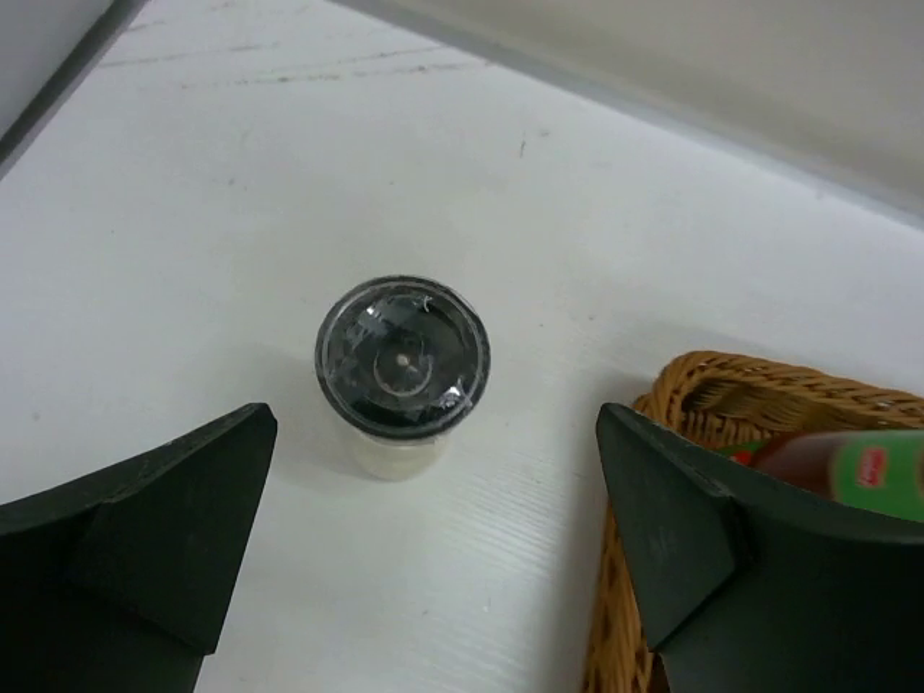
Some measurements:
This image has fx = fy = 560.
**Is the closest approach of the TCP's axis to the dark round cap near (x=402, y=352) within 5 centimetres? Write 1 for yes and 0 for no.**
1

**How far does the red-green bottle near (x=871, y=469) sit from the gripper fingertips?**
About 15.3 centimetres.

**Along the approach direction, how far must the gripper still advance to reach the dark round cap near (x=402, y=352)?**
I'd say 4.6 centimetres.

